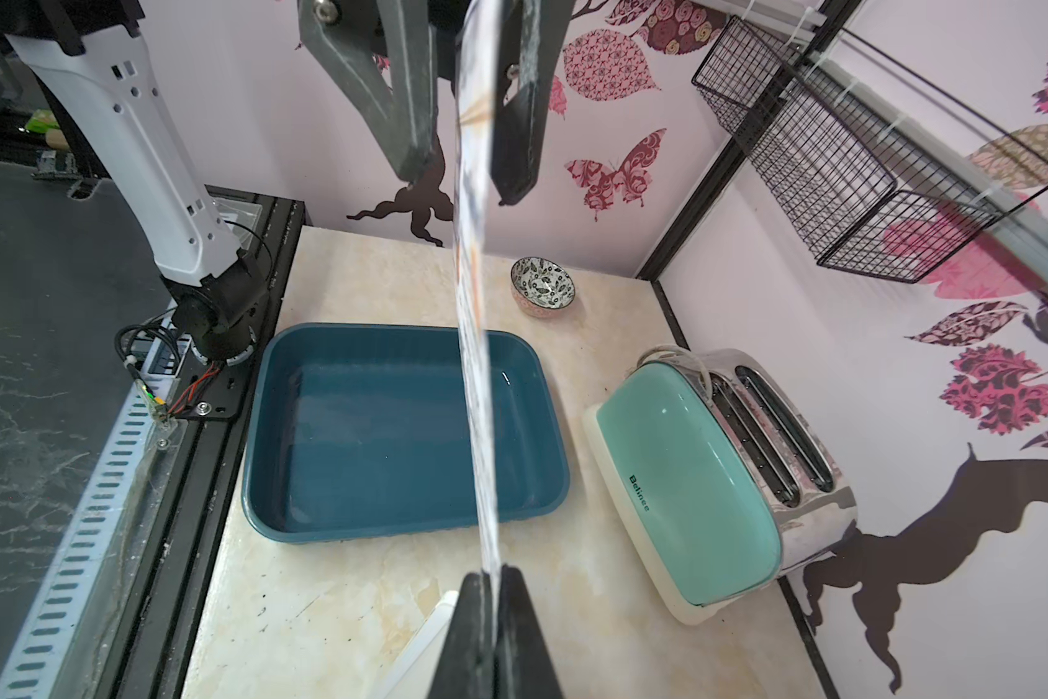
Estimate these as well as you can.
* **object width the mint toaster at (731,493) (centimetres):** 23.9
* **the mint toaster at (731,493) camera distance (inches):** 16.7
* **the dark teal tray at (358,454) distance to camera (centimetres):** 51.9
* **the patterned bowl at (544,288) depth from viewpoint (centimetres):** 77.8
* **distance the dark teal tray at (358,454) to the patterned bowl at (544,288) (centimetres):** 43.6
